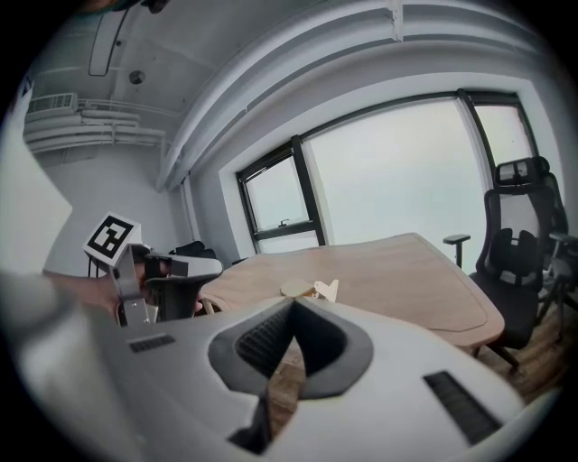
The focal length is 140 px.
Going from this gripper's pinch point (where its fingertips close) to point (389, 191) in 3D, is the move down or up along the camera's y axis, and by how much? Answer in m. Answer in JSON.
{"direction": "up", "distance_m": 0.375}

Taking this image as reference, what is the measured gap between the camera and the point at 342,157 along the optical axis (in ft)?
3.751

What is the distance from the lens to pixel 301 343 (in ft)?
0.289

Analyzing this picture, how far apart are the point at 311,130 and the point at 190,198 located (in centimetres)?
182.5

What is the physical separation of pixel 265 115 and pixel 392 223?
59.63 inches

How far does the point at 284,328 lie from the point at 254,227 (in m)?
1.744

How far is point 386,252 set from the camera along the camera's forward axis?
600 millimetres

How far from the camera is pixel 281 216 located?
159.6 cm

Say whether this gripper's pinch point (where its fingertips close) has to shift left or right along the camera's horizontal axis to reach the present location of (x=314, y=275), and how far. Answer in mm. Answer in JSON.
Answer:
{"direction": "right", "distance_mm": 110}

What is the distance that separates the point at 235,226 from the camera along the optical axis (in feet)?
5.155

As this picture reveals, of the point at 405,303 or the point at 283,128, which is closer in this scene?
the point at 405,303

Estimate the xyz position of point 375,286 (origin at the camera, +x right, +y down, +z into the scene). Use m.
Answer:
(0.271, 0.188, 0.384)

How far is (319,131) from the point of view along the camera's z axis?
3.717 ft

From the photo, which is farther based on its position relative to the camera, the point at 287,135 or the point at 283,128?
the point at 287,135

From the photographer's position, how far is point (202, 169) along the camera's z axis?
1.649 m

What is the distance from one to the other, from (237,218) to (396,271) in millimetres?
1632

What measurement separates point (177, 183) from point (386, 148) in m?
2.677

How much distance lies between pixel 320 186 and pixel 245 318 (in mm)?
1356

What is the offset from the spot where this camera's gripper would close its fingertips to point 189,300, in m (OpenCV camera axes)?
(-0.135, 0.045, 0.043)

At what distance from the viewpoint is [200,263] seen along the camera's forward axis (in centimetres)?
16.1

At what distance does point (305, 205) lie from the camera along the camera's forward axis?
4.324ft

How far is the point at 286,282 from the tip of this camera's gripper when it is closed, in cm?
47.5

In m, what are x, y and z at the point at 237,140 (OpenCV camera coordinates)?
(-0.587, -0.950, 1.251)

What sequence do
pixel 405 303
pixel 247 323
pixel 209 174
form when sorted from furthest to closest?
pixel 209 174
pixel 405 303
pixel 247 323

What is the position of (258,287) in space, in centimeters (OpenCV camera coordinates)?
(-15.9, 28.1, 61.4)

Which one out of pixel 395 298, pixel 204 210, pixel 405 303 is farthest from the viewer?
pixel 204 210

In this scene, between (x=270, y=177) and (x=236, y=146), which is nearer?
(x=236, y=146)
